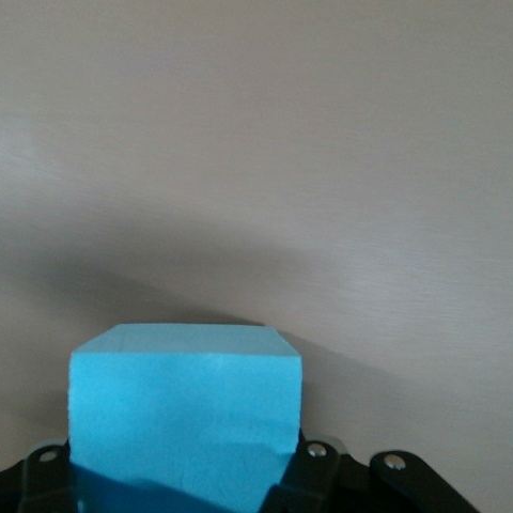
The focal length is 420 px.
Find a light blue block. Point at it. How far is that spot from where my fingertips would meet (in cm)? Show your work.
Where the fingertips would meet: at (193, 408), depth: about 16.4 cm
Light blue block: at (186, 410), depth: about 10.8 cm
Ahead = object depth - fingertip depth = 10.8 - 16.4 = -5.6 cm
Right of the fingertips: about 0.2 cm
Down from the fingertips: about -2.0 cm
Distance = sqrt(ahead^2 + right^2 + down^2) = sqrt((-5.6)^2 + 0.2^2 + (-2.0)^2) = 5.9 cm
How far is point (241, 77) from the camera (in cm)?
17.9
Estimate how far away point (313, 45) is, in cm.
17.6
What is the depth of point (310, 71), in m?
0.176
